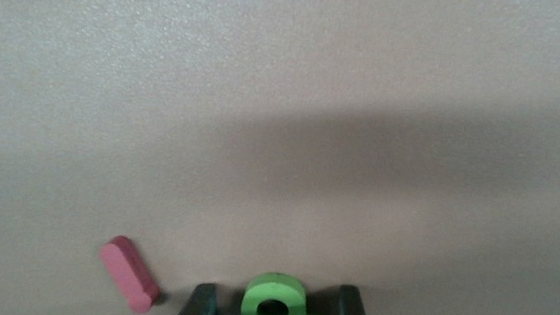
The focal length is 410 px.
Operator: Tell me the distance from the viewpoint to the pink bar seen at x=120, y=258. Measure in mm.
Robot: 145 millimeters
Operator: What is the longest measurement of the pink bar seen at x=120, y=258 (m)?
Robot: 0.028 meters
